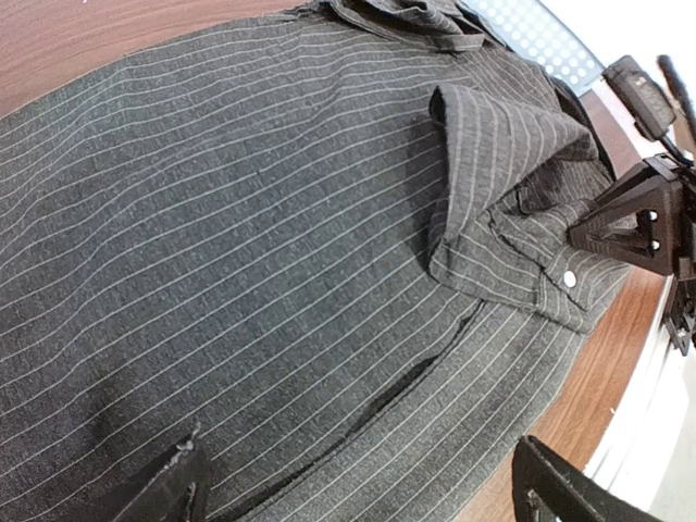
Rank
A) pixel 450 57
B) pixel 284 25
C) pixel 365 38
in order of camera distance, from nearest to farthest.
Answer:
pixel 284 25, pixel 365 38, pixel 450 57

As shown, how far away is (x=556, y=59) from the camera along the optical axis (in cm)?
34.0

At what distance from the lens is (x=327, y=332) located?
186mm

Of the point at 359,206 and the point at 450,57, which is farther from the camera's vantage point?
the point at 450,57

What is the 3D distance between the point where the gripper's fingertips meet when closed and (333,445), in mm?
82

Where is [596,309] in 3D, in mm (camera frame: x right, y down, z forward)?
(194, 30, 253)

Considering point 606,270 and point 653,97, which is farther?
point 606,270

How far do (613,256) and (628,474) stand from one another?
8.18 inches

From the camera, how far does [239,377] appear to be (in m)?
0.163

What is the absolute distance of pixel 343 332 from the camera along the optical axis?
18.9cm

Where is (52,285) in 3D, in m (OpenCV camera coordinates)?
(-0.149, 0.007, 0.136)

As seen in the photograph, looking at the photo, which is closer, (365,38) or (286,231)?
(286,231)

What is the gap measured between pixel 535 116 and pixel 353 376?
21.8 cm

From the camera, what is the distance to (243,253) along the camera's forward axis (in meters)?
0.183

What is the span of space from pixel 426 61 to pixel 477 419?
0.300 meters

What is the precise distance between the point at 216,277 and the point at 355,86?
6.80 inches

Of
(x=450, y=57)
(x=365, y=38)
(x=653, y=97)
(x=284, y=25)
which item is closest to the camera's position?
(x=653, y=97)

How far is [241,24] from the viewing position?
9.01 inches

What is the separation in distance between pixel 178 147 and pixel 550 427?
30.7cm

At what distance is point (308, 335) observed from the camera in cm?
18.2

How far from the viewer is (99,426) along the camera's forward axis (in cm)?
12.5

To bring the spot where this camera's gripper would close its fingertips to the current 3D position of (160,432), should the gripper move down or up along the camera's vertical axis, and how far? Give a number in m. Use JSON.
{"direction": "down", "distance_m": 0.020}

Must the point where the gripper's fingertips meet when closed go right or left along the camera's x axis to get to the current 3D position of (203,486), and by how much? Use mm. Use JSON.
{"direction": "left", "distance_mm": 46}

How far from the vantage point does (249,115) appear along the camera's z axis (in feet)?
0.688

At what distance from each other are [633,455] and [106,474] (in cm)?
39.8

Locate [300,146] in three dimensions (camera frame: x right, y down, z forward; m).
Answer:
(-0.035, -0.077, 0.215)

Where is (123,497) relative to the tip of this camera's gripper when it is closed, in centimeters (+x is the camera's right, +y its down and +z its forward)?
(-5.1, -0.5, -3.7)
